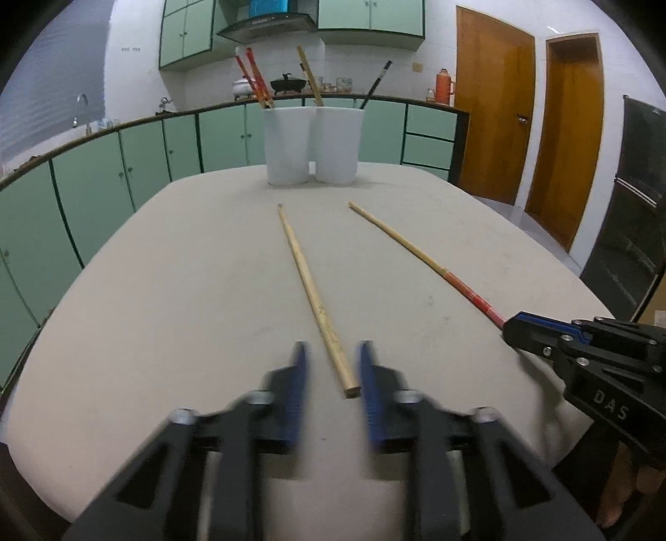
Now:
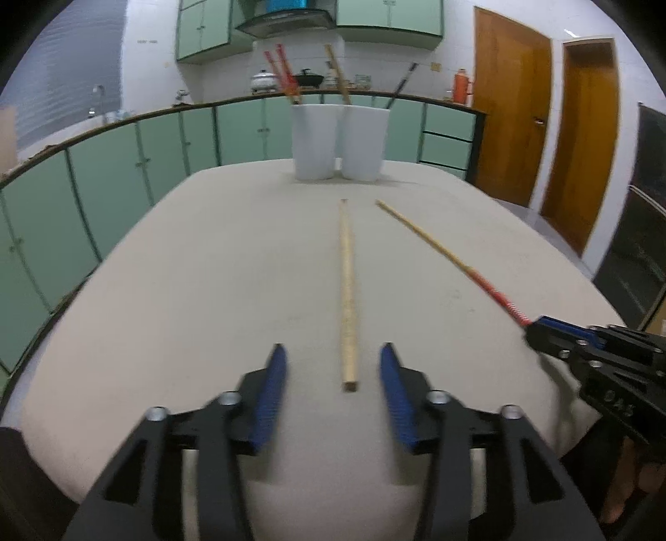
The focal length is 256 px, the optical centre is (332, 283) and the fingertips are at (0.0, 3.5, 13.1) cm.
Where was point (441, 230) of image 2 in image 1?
[416, 231]
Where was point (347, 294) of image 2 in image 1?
[316, 300]
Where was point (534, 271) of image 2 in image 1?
[515, 269]
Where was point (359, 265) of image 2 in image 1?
[333, 270]
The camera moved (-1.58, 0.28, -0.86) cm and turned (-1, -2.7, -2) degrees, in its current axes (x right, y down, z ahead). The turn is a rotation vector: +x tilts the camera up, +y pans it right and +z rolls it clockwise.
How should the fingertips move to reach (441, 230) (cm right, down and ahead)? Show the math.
In image 1: (416, 231)
Lens distortion: small
Without the rotation = (416, 231) rotated by (1, 2.7, 2) degrees = (432, 229)
Parallax in x = 432 − 441 = -9 px, too small to triangulate
Estimated depth ≈ 25.7 cm
Right of the camera ≈ 11.8 cm
Down from the camera ≈ -5.8 cm
Offset = (right, down, depth) − fingertips = (11.8, -5.8, 25.7) − (0.0, 3.5, 13.1) = (11.8, -9.3, 12.6) cm
If I closed now, would that point be between the fingertips? no
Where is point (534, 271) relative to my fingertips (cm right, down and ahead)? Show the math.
In image 1: (515, 269)
Lens distortion: too large to triangulate
Estimated depth ≈ 20.5 cm
Right of the camera ≈ 21.0 cm
Down from the camera ≈ -1.2 cm
Offset = (right, down, depth) − fingertips = (21.0, -1.2, 20.5) − (0.0, 3.5, 13.1) = (21.0, -4.7, 7.4) cm
If I closed now, would that point be between the fingertips? no
